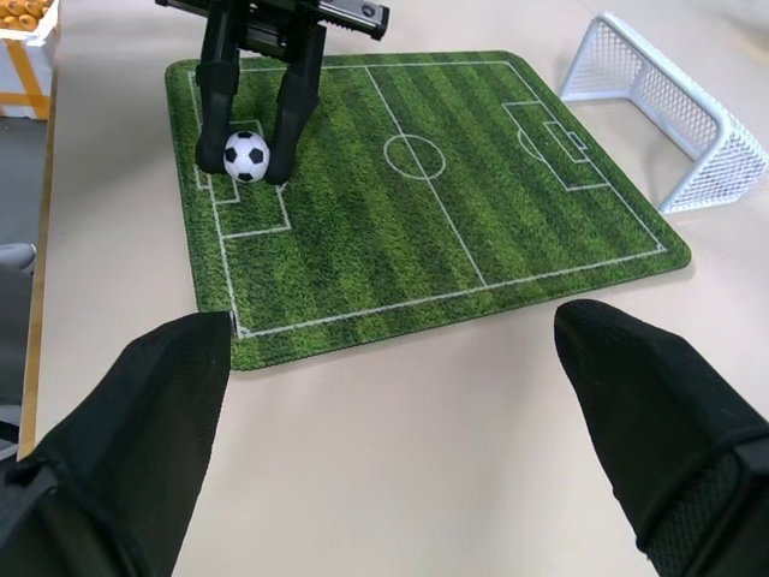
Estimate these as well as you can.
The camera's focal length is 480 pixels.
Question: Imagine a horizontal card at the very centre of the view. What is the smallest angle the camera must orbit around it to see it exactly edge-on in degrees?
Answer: 53°.

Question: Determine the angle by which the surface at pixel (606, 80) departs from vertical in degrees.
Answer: 10°.

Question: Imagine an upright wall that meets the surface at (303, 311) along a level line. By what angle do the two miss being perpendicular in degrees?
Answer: 1°.

